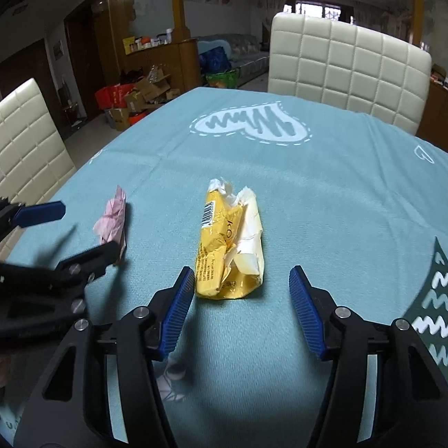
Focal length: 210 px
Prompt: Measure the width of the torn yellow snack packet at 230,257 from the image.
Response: Roughly 3.8 centimetres.

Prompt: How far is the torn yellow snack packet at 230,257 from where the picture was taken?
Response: Its depth is about 12.1 centimetres.

